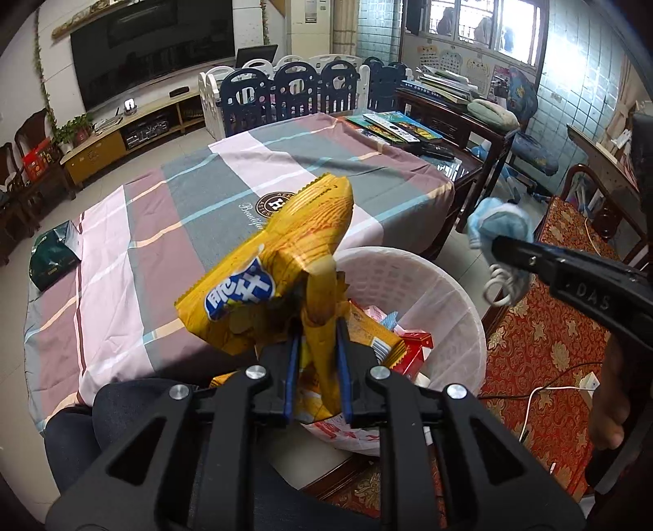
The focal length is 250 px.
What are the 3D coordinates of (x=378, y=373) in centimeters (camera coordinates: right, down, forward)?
(2.0, 3.5, 7.3)

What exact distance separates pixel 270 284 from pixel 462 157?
0.78 m

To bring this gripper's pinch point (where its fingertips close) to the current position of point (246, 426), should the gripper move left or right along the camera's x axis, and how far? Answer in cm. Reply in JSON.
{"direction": "left", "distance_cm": 1.7}

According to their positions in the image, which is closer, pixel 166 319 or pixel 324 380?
pixel 324 380

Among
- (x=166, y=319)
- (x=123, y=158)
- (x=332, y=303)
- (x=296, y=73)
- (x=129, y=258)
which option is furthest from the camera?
(x=123, y=158)

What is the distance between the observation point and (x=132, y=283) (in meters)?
0.33

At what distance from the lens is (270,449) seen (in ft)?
1.72

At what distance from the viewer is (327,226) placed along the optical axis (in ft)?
0.33

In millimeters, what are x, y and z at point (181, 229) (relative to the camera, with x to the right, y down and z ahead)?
(-244, -60, 407)

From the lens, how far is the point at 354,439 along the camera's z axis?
0.676 feet

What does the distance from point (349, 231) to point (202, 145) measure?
1.87m

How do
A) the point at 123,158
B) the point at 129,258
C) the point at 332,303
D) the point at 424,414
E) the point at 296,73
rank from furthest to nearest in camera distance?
the point at 123,158 → the point at 296,73 → the point at 129,258 → the point at 332,303 → the point at 424,414

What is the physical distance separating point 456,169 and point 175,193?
708 millimetres

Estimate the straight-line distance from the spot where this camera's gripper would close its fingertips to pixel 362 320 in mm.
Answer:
32

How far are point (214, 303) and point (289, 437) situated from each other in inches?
25.52

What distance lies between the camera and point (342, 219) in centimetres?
10.7

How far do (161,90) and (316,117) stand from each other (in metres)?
2.21

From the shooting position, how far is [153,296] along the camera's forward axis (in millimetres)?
316

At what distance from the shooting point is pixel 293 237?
95mm

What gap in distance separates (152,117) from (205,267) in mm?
2223

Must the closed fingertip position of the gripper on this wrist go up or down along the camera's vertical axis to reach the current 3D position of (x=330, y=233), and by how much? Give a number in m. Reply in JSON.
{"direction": "up", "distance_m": 0.046}

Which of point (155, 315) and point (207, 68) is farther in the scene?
point (207, 68)

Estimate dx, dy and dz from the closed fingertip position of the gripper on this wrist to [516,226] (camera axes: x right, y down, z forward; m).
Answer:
(0.140, -0.060, 0.002)

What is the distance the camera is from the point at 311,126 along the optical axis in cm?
69.9

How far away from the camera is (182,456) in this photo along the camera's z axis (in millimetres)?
43

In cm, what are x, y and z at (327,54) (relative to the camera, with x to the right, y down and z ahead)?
(12.2, -224.5, 201.3)

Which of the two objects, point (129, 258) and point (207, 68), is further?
point (207, 68)
